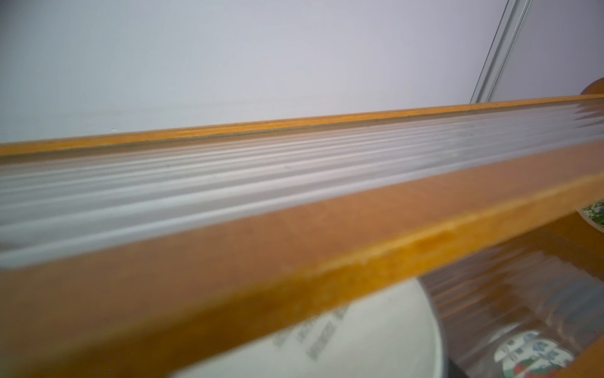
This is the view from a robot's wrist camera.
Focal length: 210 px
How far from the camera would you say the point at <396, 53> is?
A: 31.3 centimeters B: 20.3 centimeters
A

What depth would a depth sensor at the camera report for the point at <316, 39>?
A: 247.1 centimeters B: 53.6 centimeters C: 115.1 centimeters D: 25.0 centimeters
D

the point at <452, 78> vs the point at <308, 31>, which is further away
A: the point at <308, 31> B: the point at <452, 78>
B

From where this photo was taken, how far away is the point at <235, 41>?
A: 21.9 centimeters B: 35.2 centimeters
A

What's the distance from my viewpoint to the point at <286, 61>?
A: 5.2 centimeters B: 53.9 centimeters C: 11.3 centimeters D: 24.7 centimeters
D

